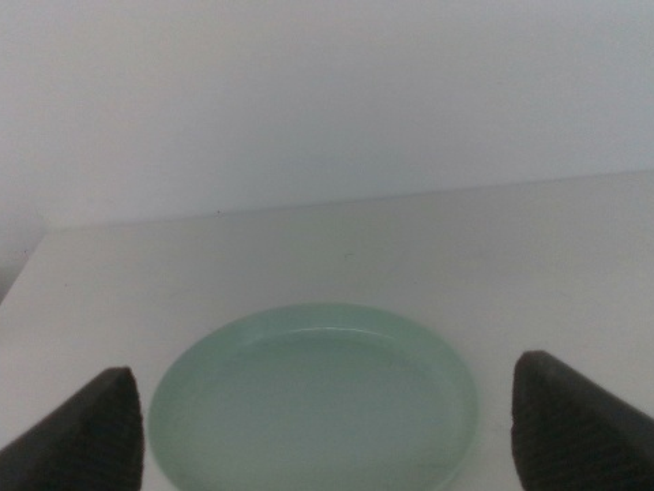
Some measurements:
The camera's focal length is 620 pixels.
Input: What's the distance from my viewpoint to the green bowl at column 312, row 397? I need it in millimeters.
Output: About 377 mm.
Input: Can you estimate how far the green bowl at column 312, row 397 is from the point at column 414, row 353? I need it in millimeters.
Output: About 75 mm.
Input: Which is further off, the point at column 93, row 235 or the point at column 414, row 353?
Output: The point at column 93, row 235.
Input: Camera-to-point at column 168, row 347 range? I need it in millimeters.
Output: About 440 mm.
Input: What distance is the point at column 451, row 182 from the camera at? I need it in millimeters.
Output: About 667 mm.
